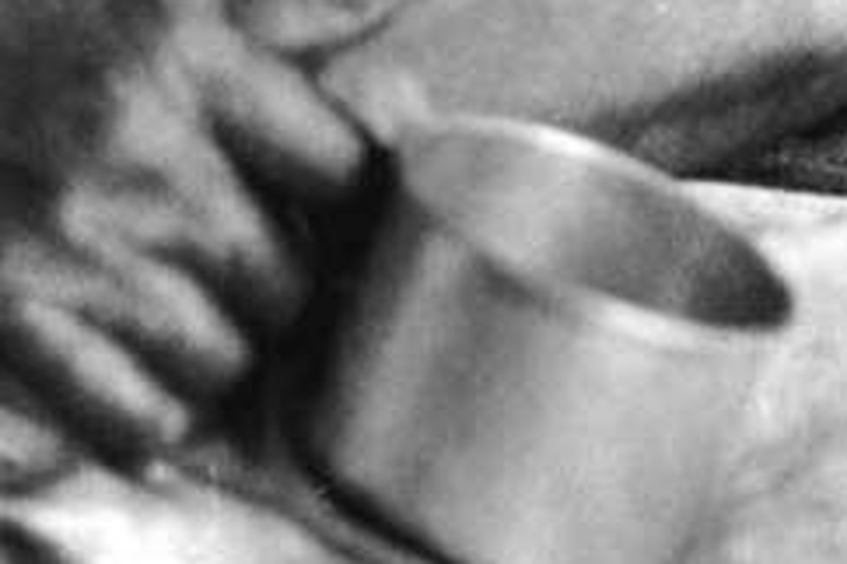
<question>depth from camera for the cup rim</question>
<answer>66.9cm.</answer>
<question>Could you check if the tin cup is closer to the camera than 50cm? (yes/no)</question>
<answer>No.</answer>
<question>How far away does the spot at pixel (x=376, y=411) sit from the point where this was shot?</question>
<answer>71.1cm.</answer>
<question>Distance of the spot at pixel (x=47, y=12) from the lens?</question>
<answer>75.8cm.</answer>
